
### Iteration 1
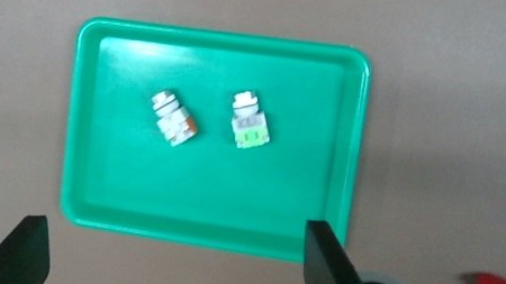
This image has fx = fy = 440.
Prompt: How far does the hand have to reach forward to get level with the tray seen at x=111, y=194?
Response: 370 millimetres.

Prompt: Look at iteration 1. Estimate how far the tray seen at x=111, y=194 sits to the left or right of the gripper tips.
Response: 106 millimetres left.


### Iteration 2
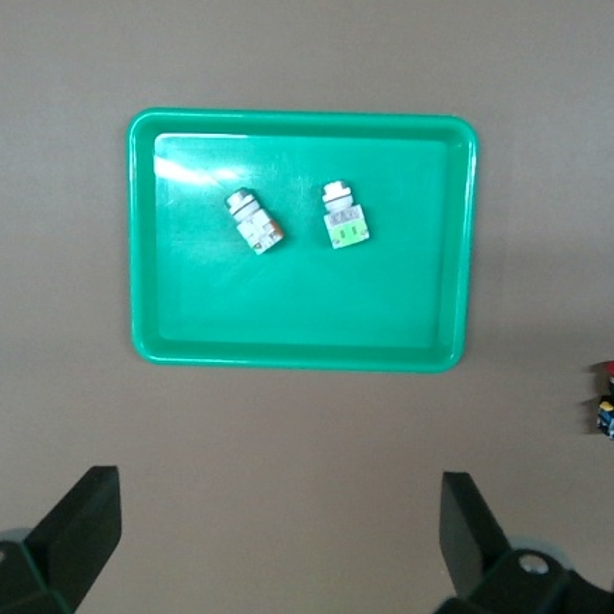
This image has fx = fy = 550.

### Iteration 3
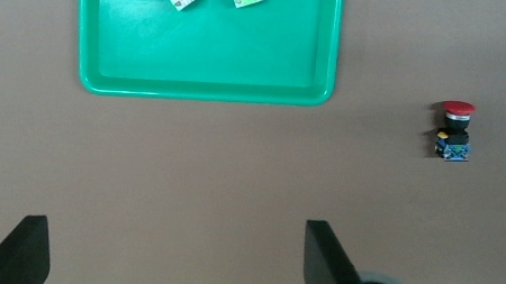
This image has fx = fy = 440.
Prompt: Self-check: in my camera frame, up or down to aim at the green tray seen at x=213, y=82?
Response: Up.

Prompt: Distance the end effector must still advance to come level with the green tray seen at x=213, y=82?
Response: 441 millimetres.

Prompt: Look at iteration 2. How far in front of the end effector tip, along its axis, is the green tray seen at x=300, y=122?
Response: 378 millimetres.

